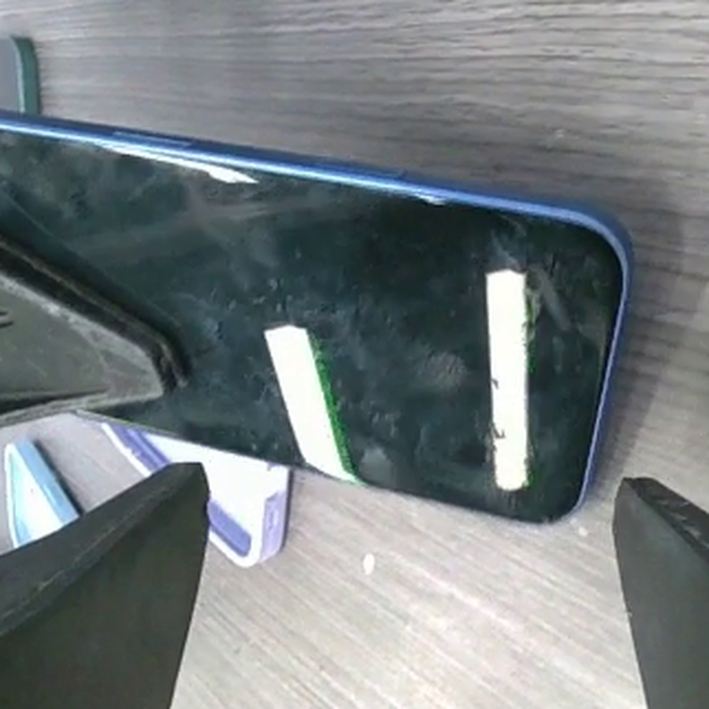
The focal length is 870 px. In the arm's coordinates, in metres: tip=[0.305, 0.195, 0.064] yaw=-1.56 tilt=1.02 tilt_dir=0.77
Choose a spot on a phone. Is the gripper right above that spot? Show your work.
Phone: pixel (393, 331)
Where the gripper would land: (525, 462)
Offset right in the image ≈ -0.018 m
Offset up in the image ≈ 0.025 m
Image right, in the arm's axes = (cos(yaw), sin(yaw)) = (cos(-1.56), sin(-1.56)) = (0.011, -1.000)
Image up, in the arm's axes = (-sin(yaw), cos(yaw)) = (1.000, 0.011)
Move = offset right × image right + offset up × image up = -0.018 × (0.011, -1.000) + 0.025 × (1.000, 0.011) = (0.025, 0.018) m
New position = tip + move = (0.305, 0.195) + (0.025, 0.018) = (0.330, 0.213) m
Length of the move = √(0.025² + 0.018²) = 0.031 m
Lined up (within 0.02 m)? 0.031 ≥ 0.02, so no
